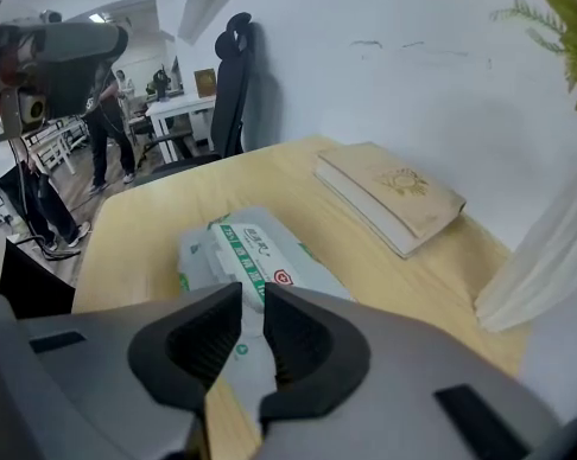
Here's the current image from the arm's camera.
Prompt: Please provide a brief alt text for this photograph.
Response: A robotic gripper reaches towards a pale plastic package on a wooden table in an indoor workspace.

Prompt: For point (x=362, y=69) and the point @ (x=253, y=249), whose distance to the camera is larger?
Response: point (x=362, y=69)

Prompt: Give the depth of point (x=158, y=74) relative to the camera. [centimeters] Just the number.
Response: 143.1

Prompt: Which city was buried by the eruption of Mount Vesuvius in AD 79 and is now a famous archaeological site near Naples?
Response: The city was Pompeii.

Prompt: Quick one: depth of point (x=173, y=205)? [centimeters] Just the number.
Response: 27.5

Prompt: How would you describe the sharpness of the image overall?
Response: Somewhat soft and slightly blurred

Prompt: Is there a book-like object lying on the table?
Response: Yes, there is.

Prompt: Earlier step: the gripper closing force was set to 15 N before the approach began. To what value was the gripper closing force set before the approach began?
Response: 15 N

